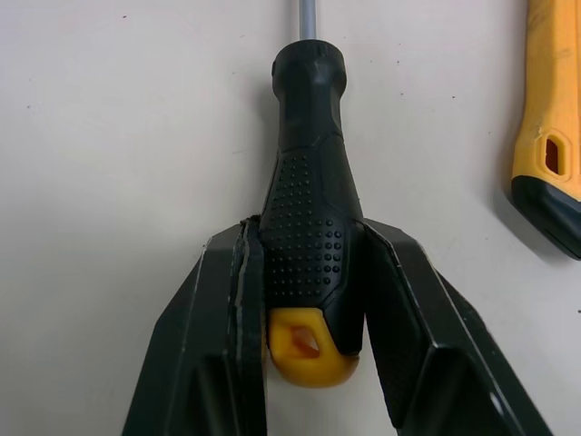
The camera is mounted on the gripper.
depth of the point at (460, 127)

0.116 m.

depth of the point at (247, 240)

0.079 m.

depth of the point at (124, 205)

0.106 m.

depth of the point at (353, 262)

0.077 m.

